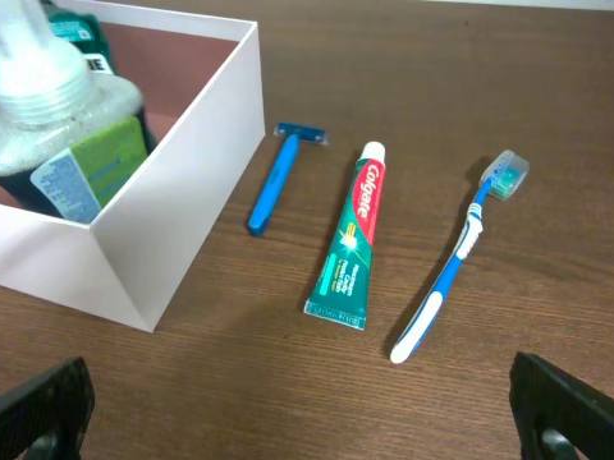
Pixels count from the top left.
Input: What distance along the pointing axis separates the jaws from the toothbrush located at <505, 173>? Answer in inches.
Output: 8.5
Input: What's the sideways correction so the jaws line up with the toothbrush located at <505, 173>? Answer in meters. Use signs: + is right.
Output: 0.153
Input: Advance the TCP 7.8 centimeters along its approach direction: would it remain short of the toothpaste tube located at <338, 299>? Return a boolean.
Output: true
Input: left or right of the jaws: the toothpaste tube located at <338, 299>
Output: right
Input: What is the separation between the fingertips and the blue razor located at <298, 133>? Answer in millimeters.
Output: 269
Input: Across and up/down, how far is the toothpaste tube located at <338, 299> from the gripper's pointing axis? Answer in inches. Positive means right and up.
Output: 1.0, -2.5
